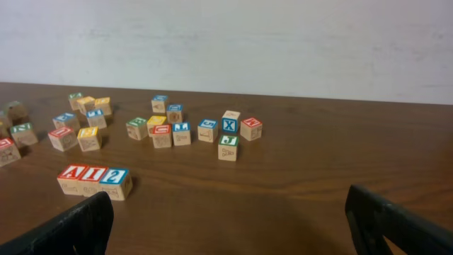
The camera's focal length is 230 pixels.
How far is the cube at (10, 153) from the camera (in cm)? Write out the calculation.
Physical size ≈ 3.8 cm
Edges: (10, 139), (10, 162)
Size in the image = 162 - 139 = 23 px
Depth = focal length · physical size / size in the image = 230 · 3.8 / 23 = 38.0 cm
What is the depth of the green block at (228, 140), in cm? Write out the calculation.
Physical size ≈ 3.0 cm
Edges: (219, 139), (238, 141)
Size in the image = √((238 - 219)² + (141 - 139)²) = 19 px
Depth = focal length · physical size / size in the image = 230 · 3.0 / 19 = 36.3 cm
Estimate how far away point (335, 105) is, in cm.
57.4
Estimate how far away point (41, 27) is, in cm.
59.2
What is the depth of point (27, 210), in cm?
29.3
